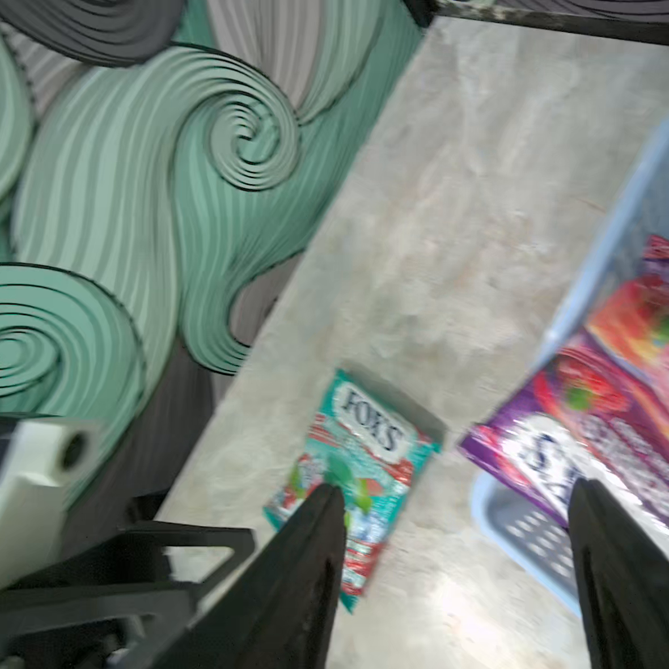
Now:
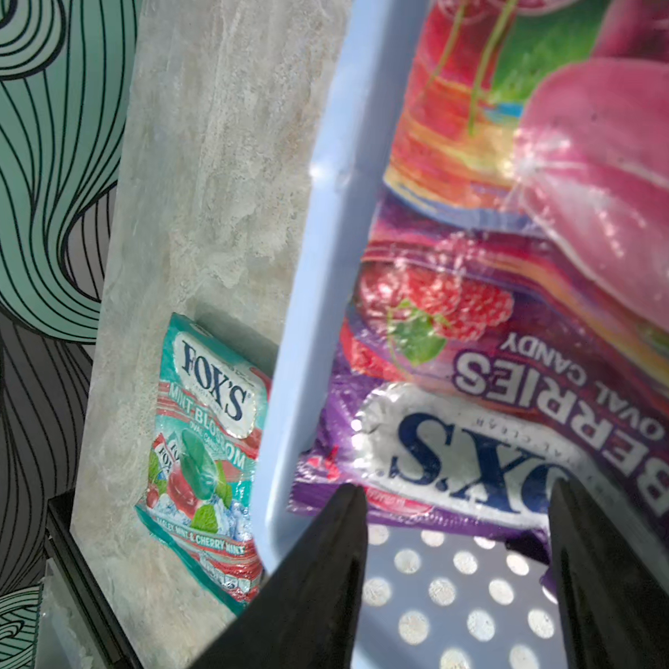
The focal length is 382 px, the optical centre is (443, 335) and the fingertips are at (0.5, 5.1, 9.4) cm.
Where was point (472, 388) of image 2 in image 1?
[587, 433]
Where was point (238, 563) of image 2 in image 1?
[360, 560]
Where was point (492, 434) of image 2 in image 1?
[578, 465]
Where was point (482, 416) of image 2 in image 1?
[578, 453]
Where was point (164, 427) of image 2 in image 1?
[310, 448]
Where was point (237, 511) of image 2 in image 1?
[373, 518]
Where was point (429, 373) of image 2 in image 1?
[571, 416]
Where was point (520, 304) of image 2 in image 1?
[633, 407]
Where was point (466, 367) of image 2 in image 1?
[589, 422]
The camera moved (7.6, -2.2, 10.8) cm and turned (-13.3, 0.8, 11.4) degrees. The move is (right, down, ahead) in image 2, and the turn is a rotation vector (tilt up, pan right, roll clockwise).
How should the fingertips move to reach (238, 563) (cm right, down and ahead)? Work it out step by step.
Same point in image 1: (360, 560)
Lens distortion: small
Corrected for the turn = (360, 560) rotated by (13.3, -0.8, -11.4) degrees = (396, 465)
Parallax in x = 396 - 238 = 158 px
Pixels from centre = 396 - 443 = -47 px
Depth = (focal length * move right - pixels from centre * move ahead) / parallax = (382 * 7.6 - (-47) * 10.8) / 158 = (2903.2 - (-507.6)) / 158 = 3410.8 / 158 = 21.6 cm
Right of the camera: about -11.6 cm
Down from the camera: about 12.0 cm
From the fingertips = (right, down, depth) - fingertips = (-11.6, 12.0, 21.6) - (0.5, 5.1, 9.4) = (-12.1, 6.9, 12.2) cm
Between the fingers? no
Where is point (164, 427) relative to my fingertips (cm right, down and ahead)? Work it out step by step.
Same point in image 1: (310, 448)
Lens distortion: small
Corrected for the turn = (310, 448) rotated by (13.3, -0.8, -11.4) degrees = (326, 380)
Parallax in x = 326 - 164 = 162 px
Pixels from centre = 326 - 443 = -117 px
Depth = (focal length * move right - pixels from centre * move ahead) / parallax = (382 * 7.6 - (-117) * 10.8) / 162 = (2903.2 - (-1263.6)) / 162 = 4166.8 / 162 = 25.7 cm
Right of the camera: about -18.8 cm
Down from the camera: about 5.8 cm
From the fingertips = (right, down, depth) - fingertips = (-18.8, 5.8, 25.7) - (0.5, 5.1, 9.4) = (-19.3, 0.7, 16.3) cm
Between the fingers? no
